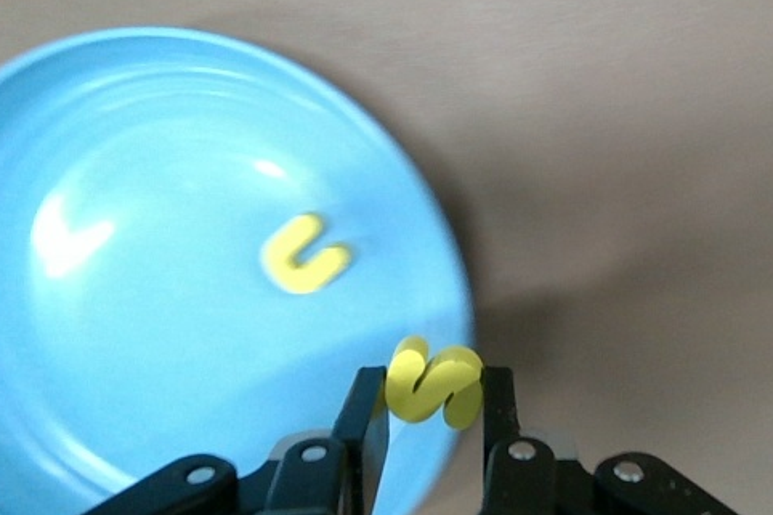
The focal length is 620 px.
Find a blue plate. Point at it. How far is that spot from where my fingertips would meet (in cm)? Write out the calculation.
Where the fingertips would meet: pixel (432, 404), depth ~ 16.4 cm
Blue plate: pixel (133, 162), depth ~ 21.6 cm
Forward = object depth - fingertip depth = 21.6 - 16.4 = 5.2 cm
Right of the fingertips ~ -10.8 cm
Down from the fingertips ~ -6.4 cm
Total distance = sqrt(forward**2 + right**2 + down**2) = sqrt(5.2**2 + (-10.8)**2 + (-6.4)**2) = 13.6 cm
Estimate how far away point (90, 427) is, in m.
0.230
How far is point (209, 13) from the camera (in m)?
0.213
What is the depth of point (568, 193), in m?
0.212
